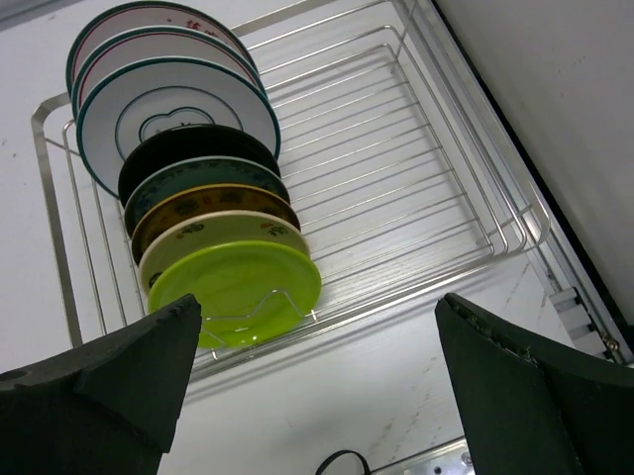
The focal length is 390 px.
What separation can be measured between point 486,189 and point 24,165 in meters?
0.567

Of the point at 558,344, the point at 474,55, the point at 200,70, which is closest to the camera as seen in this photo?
the point at 558,344

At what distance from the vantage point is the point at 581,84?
0.353 metres

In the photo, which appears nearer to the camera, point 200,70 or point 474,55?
point 200,70

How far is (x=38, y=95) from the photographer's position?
51.7cm

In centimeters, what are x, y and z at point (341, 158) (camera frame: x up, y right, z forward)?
(9.4, 2.3, 45.1)

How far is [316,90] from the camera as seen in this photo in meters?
0.477

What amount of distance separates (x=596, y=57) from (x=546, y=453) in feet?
1.206

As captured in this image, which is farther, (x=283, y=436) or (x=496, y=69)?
(x=496, y=69)

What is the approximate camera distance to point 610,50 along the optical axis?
0.310 m

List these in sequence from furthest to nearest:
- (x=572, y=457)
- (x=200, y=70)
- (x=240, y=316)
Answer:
(x=240, y=316) → (x=200, y=70) → (x=572, y=457)

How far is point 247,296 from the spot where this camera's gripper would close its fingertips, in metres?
0.201

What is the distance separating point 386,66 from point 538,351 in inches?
18.04

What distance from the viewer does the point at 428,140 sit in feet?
1.466

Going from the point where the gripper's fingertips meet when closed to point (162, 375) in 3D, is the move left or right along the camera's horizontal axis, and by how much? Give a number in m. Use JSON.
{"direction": "left", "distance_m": 0.044}

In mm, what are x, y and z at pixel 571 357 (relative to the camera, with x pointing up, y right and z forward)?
(-25, 53, 82)

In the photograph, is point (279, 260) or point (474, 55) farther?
point (474, 55)

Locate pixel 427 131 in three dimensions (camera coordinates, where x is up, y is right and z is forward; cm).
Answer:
(12.7, 12.2, 45.0)

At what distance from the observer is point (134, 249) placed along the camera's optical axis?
0.305m

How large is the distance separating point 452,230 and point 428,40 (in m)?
0.246

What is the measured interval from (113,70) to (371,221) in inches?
10.87

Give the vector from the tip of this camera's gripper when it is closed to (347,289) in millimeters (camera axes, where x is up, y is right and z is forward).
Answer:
(-29, 29, 264)

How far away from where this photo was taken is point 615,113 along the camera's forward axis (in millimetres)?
329

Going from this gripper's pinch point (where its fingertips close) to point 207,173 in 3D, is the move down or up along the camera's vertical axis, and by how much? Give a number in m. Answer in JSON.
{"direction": "up", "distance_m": 0.076}

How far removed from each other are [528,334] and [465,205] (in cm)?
34.7

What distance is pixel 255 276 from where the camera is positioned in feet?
1.065

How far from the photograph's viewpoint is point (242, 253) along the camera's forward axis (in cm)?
30.1
